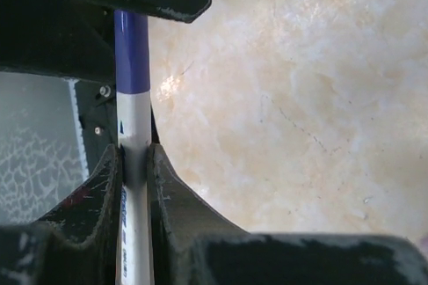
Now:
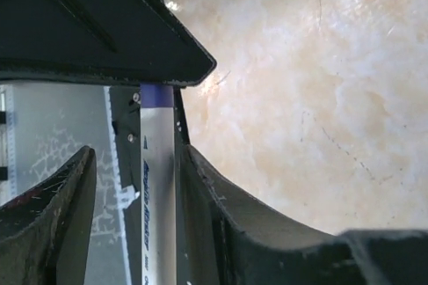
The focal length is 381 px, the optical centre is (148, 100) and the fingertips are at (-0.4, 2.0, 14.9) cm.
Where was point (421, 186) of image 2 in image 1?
[364, 153]
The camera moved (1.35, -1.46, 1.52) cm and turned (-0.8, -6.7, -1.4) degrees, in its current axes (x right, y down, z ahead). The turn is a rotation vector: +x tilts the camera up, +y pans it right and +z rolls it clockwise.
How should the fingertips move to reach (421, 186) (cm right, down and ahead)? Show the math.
Same point in image 1: (364, 153)
Lens distortion: small
Without the rotation = (364, 153) rotated by (0.8, 6.7, 1.4) degrees = (425, 158)
Shift in y = 158 − 186 = -28 px
Pixels from centre = 158 − 100 = 58 px
Depth = (focal length × move down − pixels from centre × move ahead) ÷ shift = (381 × (-1.46) − 58 × 1.52) ÷ (-28) = (-556.26 − 88.16) ÷ (-28) = -644.42 ÷ (-28) = 23.0 cm
Right of the camera ≈ 16.7 cm
Down from the camera ≈ 5.2 cm
From the fingertips = (right, down, depth) − fingertips = (16.7, 5.2, 23.0) − (-0.4, 2.0, 14.9) = (17.1, 3.2, 8.1) cm
Between the fingers? no
